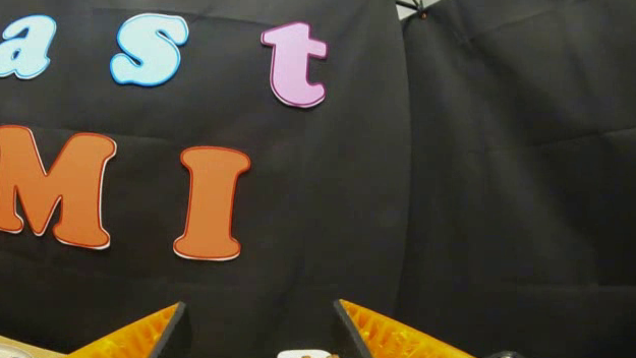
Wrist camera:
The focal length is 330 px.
<question>Quick one: depth of the spot at pixel (234,116) (centimetres)?</question>
<answer>77.6 cm</answer>
<question>Check if the spot at pixel (521,244) is closer to camera than the spot at pixel (457,184).</question>
<answer>Yes</answer>
<question>Could you estimate how far the spot at pixel (35,32) is from the camera (centimetres)?</question>
<answer>55.7 cm</answer>
<question>How far does the camera sit from the spot at pixel (267,175) (centimetres)?</question>
<answer>79.8 cm</answer>
<question>Say the depth of the spot at pixel (182,99). (in centimetres)</question>
<answer>72.7 cm</answer>
<question>Find the distance between the spot at pixel (76,326) and the spot at pixel (234,116). (in centimetres)</question>
<answer>77.5 cm</answer>
<question>What's the spatial distance between the spot at pixel (457,184) and the spot at pixel (35,32) (centimetres)?</question>
<answer>129.2 cm</answer>
